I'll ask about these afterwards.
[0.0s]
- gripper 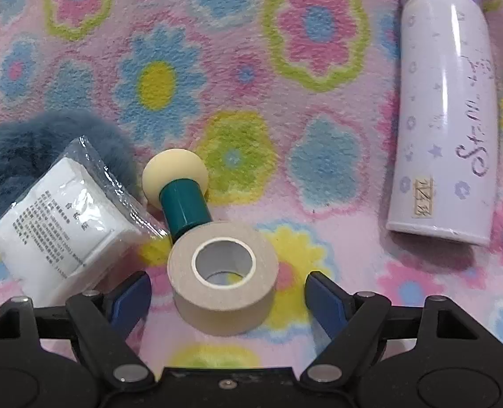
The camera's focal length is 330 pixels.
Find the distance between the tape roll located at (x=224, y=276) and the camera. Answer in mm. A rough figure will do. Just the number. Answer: 147
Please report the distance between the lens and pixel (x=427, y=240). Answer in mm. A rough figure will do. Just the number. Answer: 175
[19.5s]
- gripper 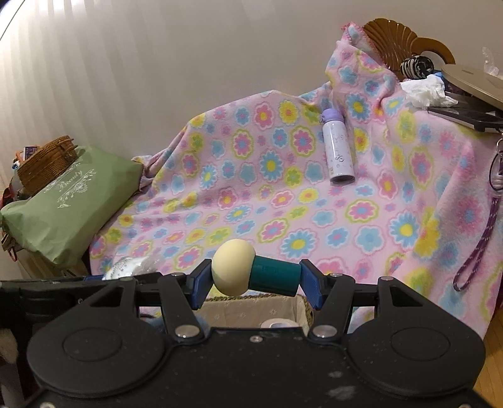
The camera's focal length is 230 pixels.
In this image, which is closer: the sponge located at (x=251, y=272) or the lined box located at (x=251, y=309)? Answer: sponge
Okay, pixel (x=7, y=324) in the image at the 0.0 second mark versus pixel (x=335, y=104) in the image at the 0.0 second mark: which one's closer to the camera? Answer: pixel (x=7, y=324) in the image at the 0.0 second mark
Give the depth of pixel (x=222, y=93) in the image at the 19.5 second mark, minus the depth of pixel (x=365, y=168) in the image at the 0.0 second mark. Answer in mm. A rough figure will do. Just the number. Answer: 442
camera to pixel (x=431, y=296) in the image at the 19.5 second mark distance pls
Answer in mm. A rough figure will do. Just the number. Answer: 225
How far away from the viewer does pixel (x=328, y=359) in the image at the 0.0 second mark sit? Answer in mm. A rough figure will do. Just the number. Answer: 62
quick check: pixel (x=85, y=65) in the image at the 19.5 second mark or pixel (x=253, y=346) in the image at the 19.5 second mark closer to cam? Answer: pixel (x=253, y=346) in the image at the 19.5 second mark
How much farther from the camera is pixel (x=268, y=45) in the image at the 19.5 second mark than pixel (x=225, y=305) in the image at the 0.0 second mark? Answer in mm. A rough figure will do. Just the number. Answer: 422
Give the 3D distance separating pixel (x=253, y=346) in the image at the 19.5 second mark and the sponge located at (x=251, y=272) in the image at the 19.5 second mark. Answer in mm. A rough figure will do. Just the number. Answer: 74
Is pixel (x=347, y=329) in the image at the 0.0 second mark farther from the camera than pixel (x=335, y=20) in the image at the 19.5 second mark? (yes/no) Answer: No.
